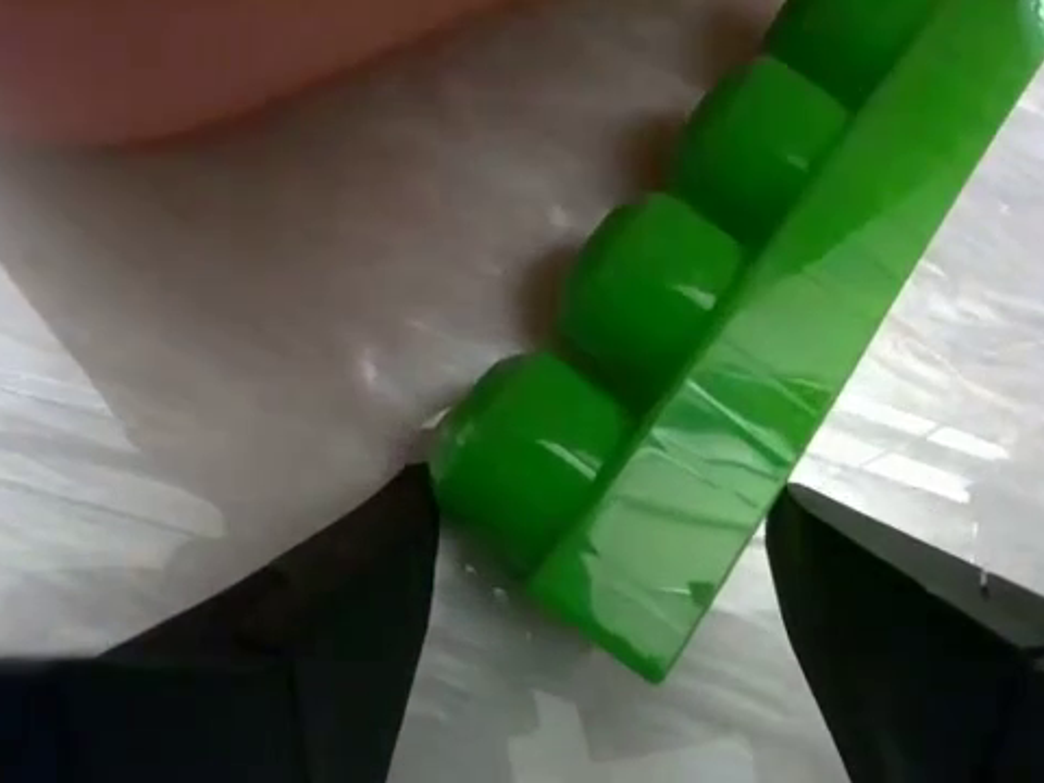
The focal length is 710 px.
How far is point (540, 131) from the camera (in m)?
0.119
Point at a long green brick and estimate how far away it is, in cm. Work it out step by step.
Location: (738, 327)
Edge pixels: (633, 203), (866, 347)
Size in pixels = √((866 - 633)² + (347 - 203)²) = 274 px
True size ≈ 3.8 cm
Distance = focal length × true size / size in pixels = 710 × 3.8 / 274 = 9.8 cm
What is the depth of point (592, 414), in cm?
9.5
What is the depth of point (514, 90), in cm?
11.9
